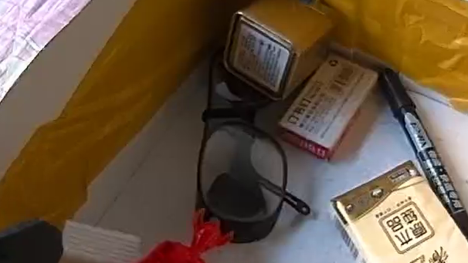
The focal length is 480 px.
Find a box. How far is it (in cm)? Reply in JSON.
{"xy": [276, 37], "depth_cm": 26.4}
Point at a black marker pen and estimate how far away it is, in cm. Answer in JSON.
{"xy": [431, 166], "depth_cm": 27.0}
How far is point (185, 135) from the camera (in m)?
0.315
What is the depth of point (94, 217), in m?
0.287
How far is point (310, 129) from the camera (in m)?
0.292
